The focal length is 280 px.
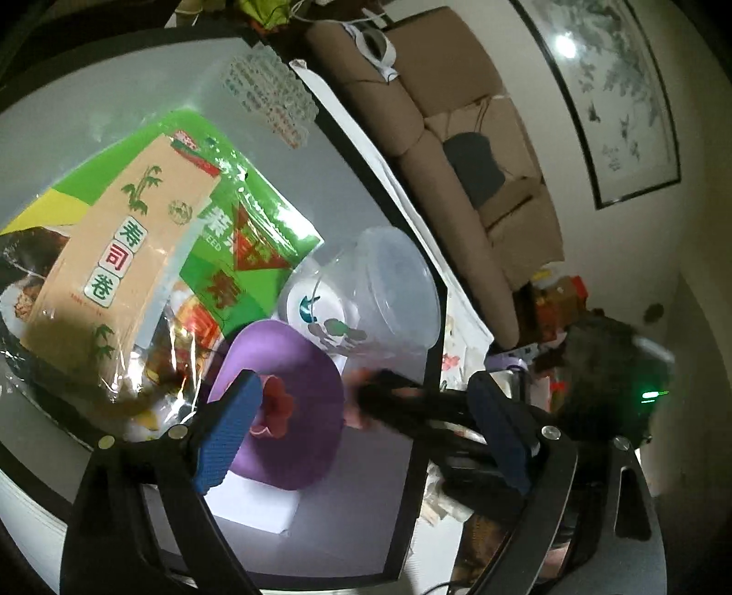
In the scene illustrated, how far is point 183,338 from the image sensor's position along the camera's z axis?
164mm

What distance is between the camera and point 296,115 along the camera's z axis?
7.78 inches

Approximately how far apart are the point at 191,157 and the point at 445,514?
2.070 ft

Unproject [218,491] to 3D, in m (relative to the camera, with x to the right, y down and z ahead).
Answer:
(-0.107, 0.141, 0.149)

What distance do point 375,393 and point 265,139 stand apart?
0.754 feet

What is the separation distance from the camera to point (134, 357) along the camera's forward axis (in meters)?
0.13

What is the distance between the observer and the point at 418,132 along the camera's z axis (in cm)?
100.6

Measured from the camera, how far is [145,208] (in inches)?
6.02

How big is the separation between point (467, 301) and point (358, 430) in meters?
0.54

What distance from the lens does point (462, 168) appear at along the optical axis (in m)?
1.22

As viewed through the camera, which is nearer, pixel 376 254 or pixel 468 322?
pixel 376 254

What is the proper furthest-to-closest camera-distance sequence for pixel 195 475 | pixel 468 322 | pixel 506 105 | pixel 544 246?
pixel 544 246
pixel 506 105
pixel 468 322
pixel 195 475

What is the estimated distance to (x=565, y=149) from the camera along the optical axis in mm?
1285

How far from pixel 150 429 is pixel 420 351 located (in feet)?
0.69

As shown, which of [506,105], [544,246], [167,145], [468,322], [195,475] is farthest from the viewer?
[544,246]

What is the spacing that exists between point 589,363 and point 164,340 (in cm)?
26.4

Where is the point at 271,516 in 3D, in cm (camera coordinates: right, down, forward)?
(-7.7, 18.1, 17.3)

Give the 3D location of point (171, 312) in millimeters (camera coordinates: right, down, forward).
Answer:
(-133, 11, 161)

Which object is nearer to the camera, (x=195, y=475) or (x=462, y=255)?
(x=195, y=475)

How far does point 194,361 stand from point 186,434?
12.0cm

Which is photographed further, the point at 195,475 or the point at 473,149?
the point at 473,149

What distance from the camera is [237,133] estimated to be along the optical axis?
0.709ft

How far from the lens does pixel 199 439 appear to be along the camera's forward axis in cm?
6.5
